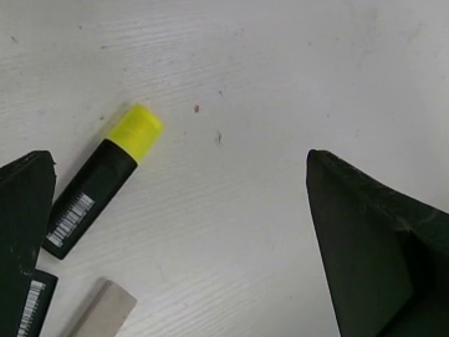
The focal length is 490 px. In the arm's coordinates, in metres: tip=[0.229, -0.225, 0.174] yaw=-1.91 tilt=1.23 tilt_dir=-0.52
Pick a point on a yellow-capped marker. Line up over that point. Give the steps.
Yellow-capped marker: pixel (103, 178)
Where the gripper would land: (63, 204)
Gap right in the image: about 0.023 m
Gap up in the image: about 0.017 m
Image right, in the arm's axes = (cos(yaw), sin(yaw)) = (cos(-1.91), sin(-1.91)) = (-0.333, -0.943)
Image up, in the arm's axes = (-sin(yaw), cos(yaw)) = (0.943, -0.333)
Move = gap right * image right + gap up * image up = 0.023 * (-0.333, -0.943) + 0.017 * (0.943, -0.333) = (0.008, -0.027) m
Goal = tip + move = (0.229, -0.225) + (0.008, -0.027) = (0.237, -0.252) m
Length of the move = sqrt(0.008^2 + (-0.027)^2) = 0.028 m
Lined up already (within 0.02 m)? 0.028 >= 0.02, so no
